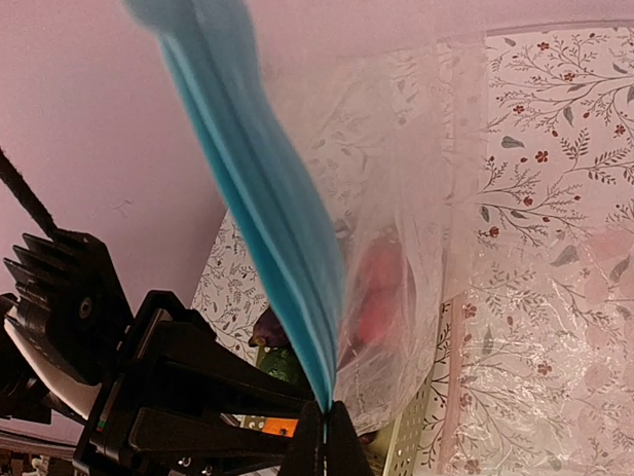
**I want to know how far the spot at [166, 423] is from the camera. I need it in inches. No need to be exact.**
5 in, roughly.

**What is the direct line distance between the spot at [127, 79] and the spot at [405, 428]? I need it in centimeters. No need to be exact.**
Close to 76 cm.

